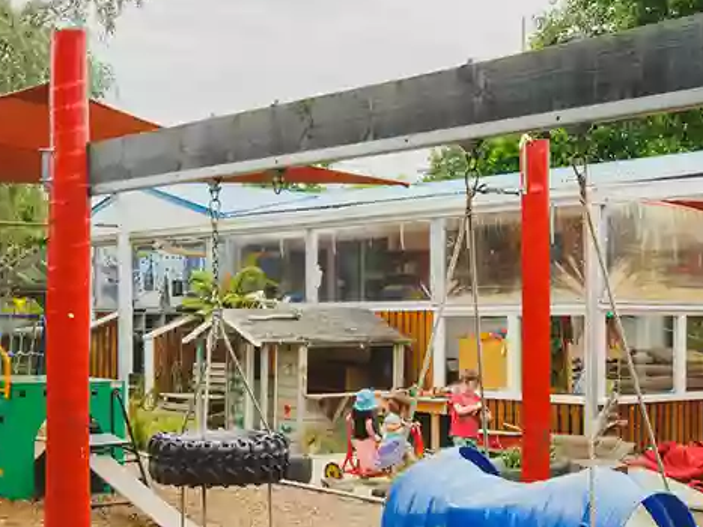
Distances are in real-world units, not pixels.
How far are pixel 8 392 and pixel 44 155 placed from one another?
350 centimetres

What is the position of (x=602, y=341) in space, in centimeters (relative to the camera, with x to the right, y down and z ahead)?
(191, 59, 1110)

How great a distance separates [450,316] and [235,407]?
242 centimetres

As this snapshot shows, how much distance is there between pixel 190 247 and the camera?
16549 mm

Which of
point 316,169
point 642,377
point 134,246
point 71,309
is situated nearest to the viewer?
point 71,309

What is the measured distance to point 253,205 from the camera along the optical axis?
55.8ft

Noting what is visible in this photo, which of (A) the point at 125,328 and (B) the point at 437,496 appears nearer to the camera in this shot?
(B) the point at 437,496

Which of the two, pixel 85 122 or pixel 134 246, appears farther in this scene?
pixel 134 246

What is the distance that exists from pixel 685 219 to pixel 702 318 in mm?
850

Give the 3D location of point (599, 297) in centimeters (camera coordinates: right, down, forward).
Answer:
(189, 26, 1111)

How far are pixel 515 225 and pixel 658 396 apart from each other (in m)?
1.79

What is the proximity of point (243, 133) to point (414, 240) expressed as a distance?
8.11 m

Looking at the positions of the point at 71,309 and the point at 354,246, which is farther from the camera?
the point at 354,246

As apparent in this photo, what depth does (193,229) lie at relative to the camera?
51.0ft

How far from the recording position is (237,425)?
45.5 ft

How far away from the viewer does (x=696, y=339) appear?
11924 millimetres

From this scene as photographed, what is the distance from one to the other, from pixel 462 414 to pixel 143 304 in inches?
285

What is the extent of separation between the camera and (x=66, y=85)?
19.3 ft

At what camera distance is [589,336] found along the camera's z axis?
35.5ft

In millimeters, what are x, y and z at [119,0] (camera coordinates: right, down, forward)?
(-2572, -2921, 15477)

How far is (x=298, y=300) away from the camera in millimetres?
14495

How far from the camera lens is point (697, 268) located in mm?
11806

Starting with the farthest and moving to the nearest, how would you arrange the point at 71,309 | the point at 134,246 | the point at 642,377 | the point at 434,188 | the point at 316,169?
1. the point at 134,246
2. the point at 434,188
3. the point at 642,377
4. the point at 316,169
5. the point at 71,309
